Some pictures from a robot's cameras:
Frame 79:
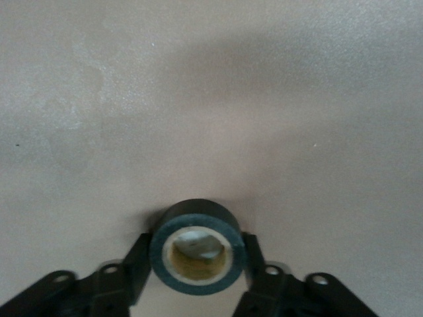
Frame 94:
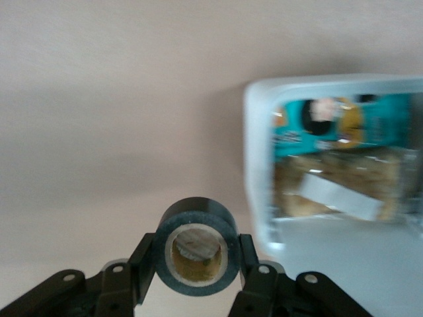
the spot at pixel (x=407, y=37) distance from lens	0.266 m
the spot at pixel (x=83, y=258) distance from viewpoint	0.376 m
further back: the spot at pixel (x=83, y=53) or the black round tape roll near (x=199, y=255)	the spot at pixel (x=83, y=53)
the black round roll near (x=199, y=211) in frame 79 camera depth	0.135 m
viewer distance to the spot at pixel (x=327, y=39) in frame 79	0.124 m
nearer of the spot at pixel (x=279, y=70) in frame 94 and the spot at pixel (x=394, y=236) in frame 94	the spot at pixel (x=394, y=236) in frame 94
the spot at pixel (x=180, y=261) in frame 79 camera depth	0.150 m
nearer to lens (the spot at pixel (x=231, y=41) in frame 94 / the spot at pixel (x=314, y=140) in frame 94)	the spot at pixel (x=314, y=140) in frame 94
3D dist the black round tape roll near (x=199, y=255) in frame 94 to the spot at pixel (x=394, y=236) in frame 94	0.167 m
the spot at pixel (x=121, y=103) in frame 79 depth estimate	0.133 m
